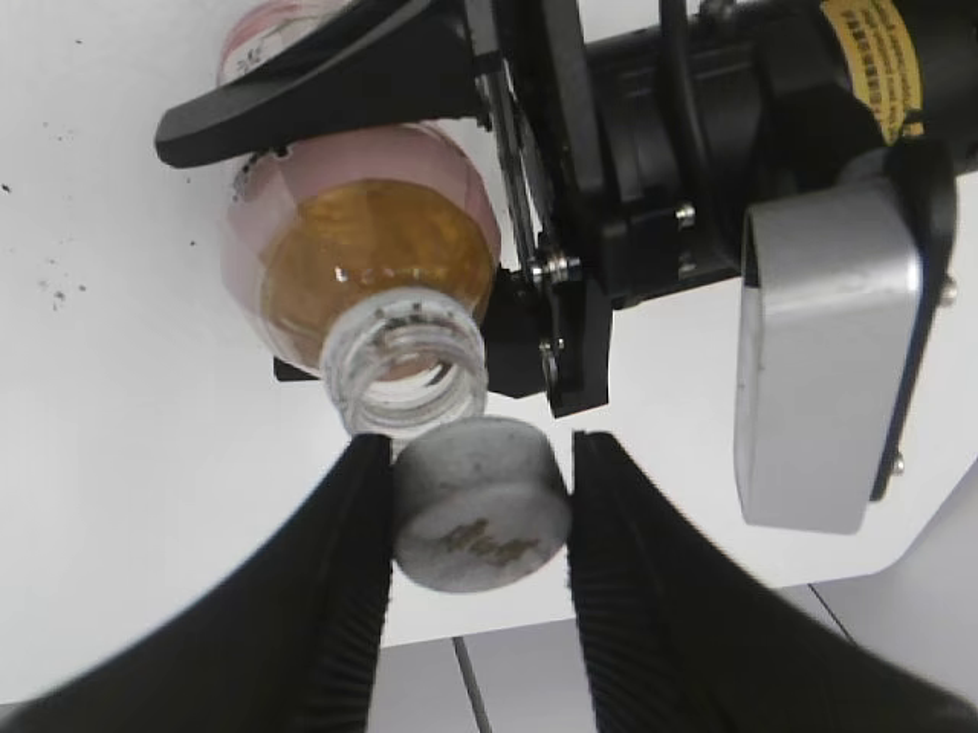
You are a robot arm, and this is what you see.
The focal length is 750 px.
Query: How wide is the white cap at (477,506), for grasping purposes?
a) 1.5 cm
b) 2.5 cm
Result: b
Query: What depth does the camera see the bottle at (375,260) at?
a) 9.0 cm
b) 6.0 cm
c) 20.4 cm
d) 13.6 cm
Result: d
